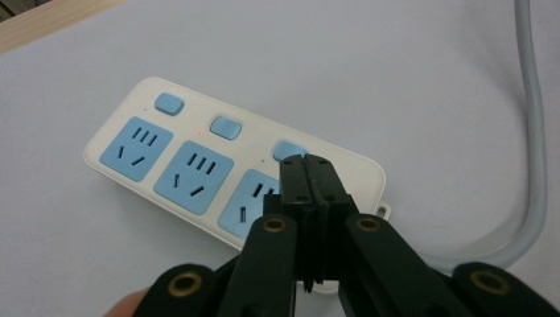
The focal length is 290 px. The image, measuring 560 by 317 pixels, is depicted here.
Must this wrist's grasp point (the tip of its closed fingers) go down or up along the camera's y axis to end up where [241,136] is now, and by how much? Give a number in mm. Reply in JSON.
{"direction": "up", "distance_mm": 20}

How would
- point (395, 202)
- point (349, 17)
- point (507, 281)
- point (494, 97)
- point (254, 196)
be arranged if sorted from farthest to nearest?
point (349, 17) > point (494, 97) > point (395, 202) > point (254, 196) > point (507, 281)

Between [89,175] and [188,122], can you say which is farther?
[89,175]

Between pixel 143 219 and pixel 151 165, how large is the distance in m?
0.04

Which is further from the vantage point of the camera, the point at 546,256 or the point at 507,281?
the point at 546,256

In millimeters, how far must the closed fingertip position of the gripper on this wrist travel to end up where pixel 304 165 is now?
6

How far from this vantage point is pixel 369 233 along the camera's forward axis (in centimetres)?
6.8

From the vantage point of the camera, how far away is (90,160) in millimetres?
167

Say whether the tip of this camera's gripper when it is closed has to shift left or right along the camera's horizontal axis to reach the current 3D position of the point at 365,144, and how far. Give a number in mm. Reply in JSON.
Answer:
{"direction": "right", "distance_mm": 46}

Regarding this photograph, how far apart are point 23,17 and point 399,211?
0.44 meters

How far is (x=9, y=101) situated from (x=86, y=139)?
0.301 ft

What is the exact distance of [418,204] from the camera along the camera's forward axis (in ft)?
0.55

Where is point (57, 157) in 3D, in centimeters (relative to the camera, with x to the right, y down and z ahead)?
(-16.2, -0.1, 20.7)

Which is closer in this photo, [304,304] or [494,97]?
[304,304]

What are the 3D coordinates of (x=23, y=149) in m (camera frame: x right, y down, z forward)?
(-0.193, -0.007, 0.213)

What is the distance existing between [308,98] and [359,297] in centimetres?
15.9

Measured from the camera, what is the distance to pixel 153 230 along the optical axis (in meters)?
0.18

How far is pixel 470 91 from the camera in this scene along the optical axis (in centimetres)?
19.6

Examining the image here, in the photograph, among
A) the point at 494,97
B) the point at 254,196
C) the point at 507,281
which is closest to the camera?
the point at 507,281

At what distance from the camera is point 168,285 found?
0.06m

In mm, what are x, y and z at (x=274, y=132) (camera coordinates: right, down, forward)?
(-3, -15, 161)

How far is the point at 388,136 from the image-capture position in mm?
187

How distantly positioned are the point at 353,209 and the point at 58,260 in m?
0.19

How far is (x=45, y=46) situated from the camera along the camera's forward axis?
0.26 meters

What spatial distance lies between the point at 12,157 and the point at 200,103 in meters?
0.16

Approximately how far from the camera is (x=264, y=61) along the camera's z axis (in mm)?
225

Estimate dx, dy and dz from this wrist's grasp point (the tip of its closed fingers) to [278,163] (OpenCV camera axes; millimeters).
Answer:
(-11, -5, 39)
